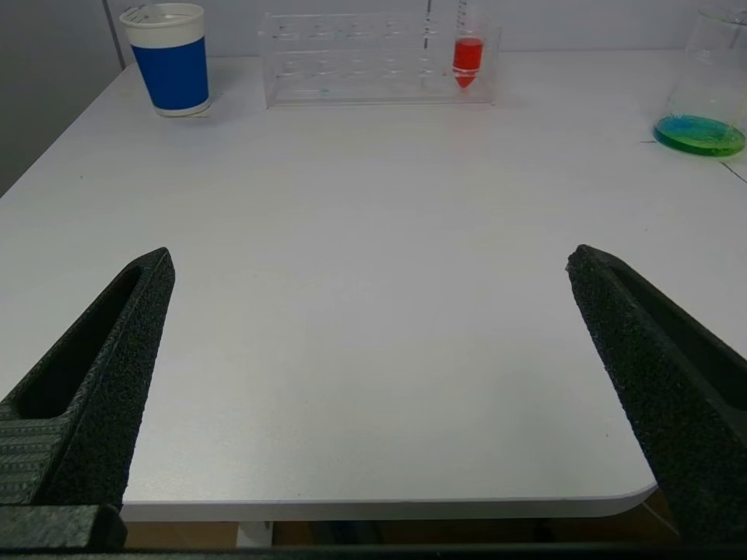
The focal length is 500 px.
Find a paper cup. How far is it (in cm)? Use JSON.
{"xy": [166, 41], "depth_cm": 46.2}
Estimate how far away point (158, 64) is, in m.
0.478
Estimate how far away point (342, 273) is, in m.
0.325
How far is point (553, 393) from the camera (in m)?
0.252
